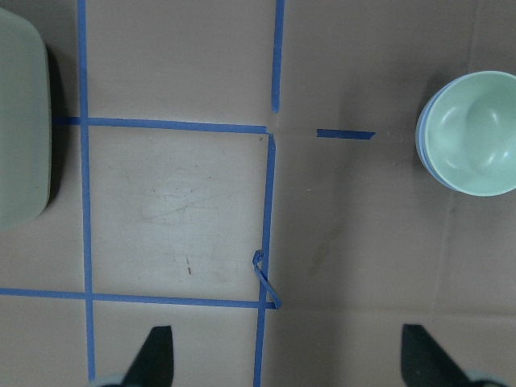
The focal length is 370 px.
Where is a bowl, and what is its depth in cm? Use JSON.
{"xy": [466, 122], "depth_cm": 45.9}
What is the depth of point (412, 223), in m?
0.49
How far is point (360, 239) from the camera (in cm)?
49.9
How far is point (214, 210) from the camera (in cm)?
49.1
